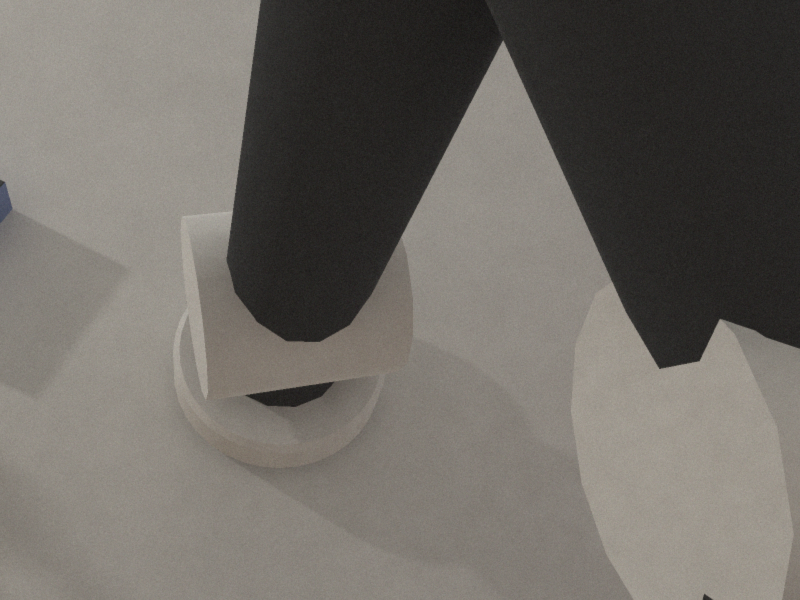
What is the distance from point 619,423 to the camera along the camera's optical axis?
282 millimetres

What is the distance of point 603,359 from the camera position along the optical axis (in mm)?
287

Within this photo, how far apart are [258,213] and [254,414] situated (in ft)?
0.725

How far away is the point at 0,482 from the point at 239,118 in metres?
0.327

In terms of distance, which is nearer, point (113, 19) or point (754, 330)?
point (754, 330)

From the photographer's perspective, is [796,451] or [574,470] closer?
[796,451]

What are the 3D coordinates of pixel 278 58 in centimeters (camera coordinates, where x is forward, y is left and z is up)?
(31.3, 4.0, 7.9)

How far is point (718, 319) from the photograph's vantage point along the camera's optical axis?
22.9cm

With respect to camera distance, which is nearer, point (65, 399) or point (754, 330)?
point (754, 330)

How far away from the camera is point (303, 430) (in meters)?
0.601

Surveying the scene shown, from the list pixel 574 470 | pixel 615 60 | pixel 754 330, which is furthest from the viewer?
pixel 574 470

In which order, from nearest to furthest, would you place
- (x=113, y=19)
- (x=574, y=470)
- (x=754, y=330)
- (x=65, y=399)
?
1. (x=754, y=330)
2. (x=65, y=399)
3. (x=574, y=470)
4. (x=113, y=19)

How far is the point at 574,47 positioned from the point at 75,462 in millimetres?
486

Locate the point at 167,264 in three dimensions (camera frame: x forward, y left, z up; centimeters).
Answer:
(68.1, 16.4, 2.5)

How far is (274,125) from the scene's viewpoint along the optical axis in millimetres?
346

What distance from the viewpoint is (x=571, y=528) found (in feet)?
2.099

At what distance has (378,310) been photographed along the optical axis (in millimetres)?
527

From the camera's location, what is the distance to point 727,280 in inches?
8.70

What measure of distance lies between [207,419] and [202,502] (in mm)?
54

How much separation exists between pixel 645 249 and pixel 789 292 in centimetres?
3.3

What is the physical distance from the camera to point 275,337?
51.4 centimetres

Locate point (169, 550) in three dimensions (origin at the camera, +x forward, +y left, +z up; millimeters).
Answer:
(585, 140, -152)

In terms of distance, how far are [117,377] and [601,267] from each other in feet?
1.215
